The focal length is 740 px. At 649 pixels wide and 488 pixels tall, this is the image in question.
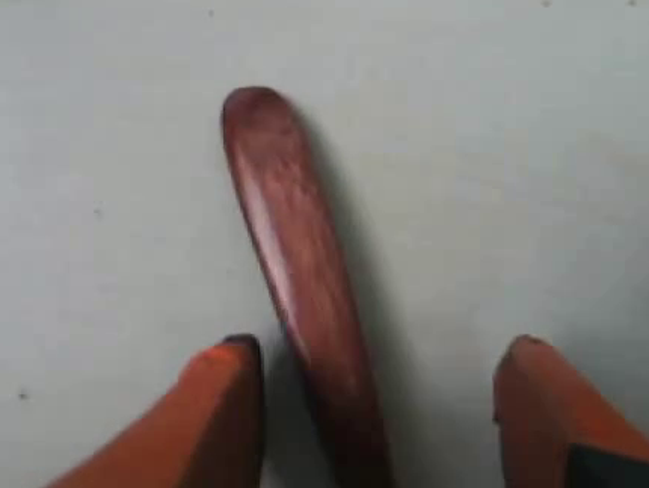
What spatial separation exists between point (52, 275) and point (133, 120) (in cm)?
3.0

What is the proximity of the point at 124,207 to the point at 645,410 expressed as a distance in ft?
0.337

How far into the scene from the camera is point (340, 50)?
0.446 ft

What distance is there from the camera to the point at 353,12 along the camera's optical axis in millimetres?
136

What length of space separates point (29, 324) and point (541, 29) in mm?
107

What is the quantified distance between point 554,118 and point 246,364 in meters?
0.076

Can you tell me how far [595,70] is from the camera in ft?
0.462

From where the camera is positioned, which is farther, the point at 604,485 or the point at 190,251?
the point at 190,251

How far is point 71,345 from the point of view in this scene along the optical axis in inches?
5.14

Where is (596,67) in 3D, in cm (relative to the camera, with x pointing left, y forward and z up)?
(-5.3, 14.1, 3.5)

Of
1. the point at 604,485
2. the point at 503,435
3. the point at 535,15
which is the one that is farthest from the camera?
the point at 535,15

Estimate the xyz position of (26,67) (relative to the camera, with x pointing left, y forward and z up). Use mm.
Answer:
(51, 131, 30)

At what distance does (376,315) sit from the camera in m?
0.136

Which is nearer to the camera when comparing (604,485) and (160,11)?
(604,485)

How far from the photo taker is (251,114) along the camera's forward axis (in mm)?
127

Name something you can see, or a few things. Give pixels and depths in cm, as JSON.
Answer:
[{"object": "handle", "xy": [301, 257], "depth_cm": 12.2}]

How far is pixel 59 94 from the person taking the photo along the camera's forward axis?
13.1cm

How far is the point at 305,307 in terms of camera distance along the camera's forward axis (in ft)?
0.399
